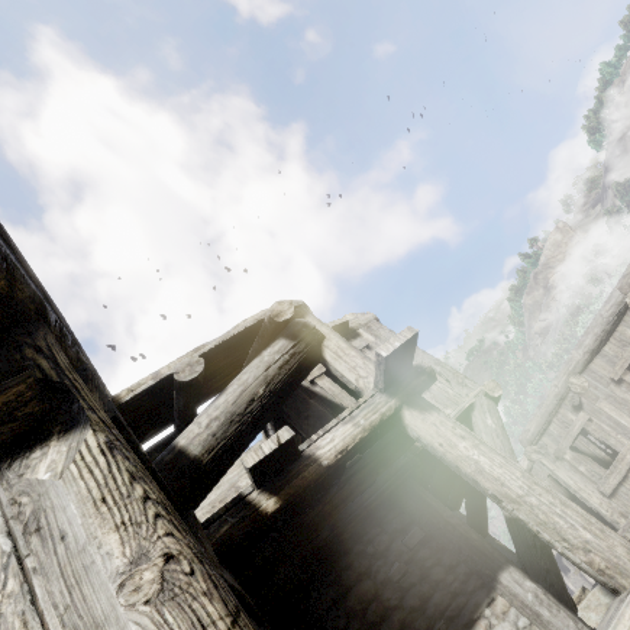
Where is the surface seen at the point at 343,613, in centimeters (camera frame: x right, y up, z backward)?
(36, -350, -519)

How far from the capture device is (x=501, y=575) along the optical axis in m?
5.19

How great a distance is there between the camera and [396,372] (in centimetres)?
461

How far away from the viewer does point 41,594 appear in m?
1.37

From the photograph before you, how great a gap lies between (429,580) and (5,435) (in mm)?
5185

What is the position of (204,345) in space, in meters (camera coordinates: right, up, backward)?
(-1.12, -0.34, -4.97)

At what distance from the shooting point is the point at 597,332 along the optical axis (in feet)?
32.3

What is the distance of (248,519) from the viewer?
3.84 m

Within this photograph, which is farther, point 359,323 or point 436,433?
point 359,323

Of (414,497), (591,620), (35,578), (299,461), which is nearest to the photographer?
(35,578)

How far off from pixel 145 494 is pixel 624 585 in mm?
3701

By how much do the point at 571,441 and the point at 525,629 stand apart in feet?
21.7

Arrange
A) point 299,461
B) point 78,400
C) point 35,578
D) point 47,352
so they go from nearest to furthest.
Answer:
point 35,578 → point 78,400 → point 47,352 → point 299,461

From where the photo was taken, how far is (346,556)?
5.66 m

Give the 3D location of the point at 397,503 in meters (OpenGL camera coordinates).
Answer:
(1.15, -2.58, -6.08)

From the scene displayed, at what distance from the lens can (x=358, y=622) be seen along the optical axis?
5.10 meters

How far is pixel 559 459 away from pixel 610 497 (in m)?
1.30

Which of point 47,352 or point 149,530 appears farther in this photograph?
point 47,352

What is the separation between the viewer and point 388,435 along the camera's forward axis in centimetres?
542

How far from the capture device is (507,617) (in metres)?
4.95

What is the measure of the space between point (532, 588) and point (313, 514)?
2.83m

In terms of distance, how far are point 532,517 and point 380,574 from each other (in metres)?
2.50
